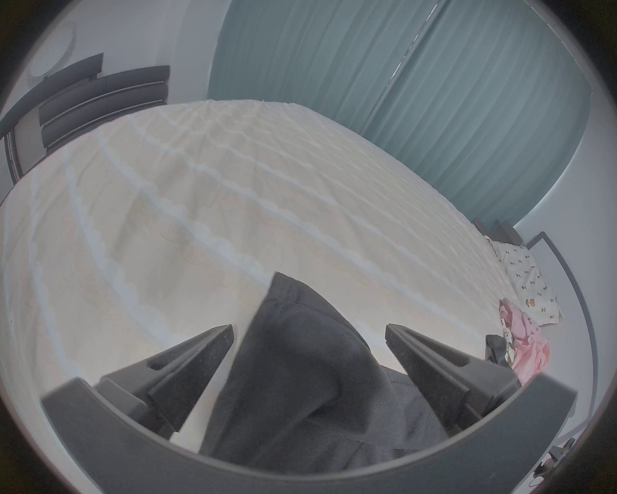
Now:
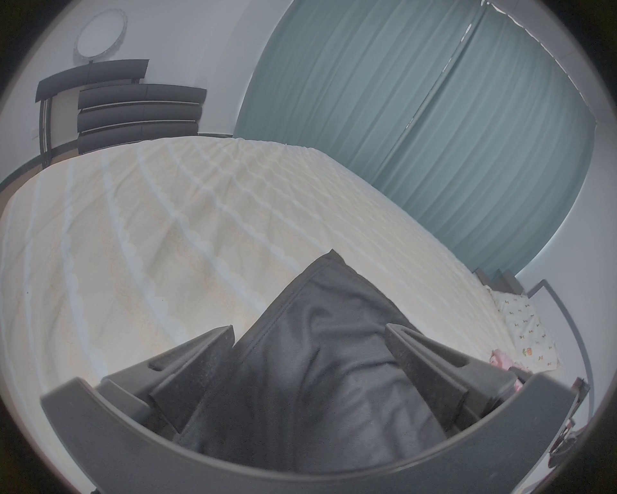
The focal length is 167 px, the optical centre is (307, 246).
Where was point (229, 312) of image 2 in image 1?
[217, 286]
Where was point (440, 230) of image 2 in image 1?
[436, 181]
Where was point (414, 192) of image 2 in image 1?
[407, 142]
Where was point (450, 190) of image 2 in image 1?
[445, 138]
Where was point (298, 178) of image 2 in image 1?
[282, 130]
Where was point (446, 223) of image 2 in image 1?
[443, 173]
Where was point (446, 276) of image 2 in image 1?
[450, 225]
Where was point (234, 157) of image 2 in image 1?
[206, 118]
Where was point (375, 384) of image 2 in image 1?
hidden
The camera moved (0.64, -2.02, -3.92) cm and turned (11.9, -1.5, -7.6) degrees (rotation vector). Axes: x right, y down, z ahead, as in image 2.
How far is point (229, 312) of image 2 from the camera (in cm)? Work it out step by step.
Match in image 1: (217, 286)
Lens distortion: too large to triangulate
Depth by eye ≈ 14.5 cm
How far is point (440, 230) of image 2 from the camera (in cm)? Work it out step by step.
Match in image 1: (436, 181)
Lens distortion: too large to triangulate
Depth by eye ≈ 115.0 cm
